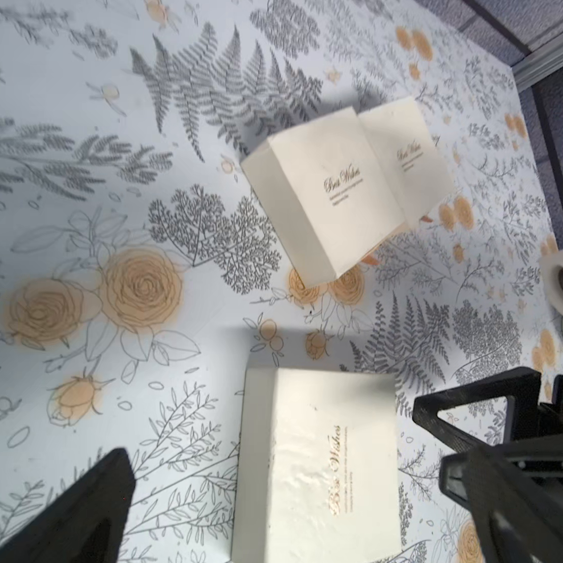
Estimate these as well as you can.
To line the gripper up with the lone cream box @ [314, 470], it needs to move 1 cm to the right.
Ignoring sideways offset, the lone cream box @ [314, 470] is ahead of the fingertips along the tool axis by 5 cm.
